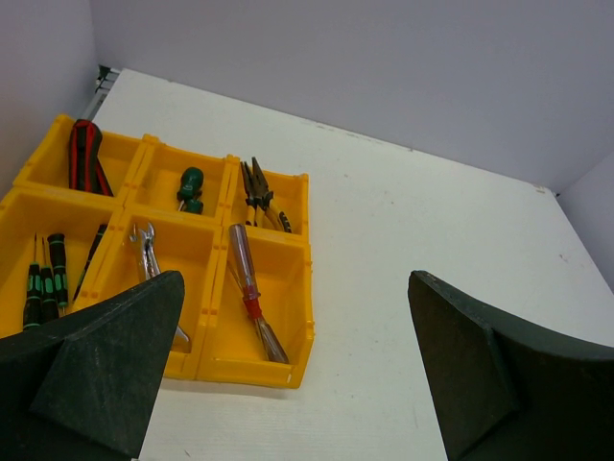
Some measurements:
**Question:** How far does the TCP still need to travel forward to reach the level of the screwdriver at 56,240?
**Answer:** Roughly 20.6 centimeters.

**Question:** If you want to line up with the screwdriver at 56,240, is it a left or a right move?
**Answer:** Left.

